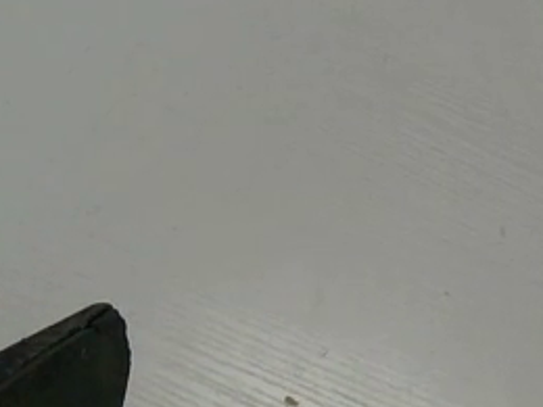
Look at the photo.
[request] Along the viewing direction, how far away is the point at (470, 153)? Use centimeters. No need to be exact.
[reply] 47 centimeters
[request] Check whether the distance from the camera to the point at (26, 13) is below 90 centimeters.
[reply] Yes
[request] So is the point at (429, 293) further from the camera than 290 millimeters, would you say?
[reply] Yes
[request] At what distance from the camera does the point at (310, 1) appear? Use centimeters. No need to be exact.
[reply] 50 centimeters
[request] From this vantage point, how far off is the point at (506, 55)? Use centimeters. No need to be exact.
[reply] 50 centimeters
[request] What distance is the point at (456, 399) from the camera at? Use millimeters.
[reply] 403 millimeters
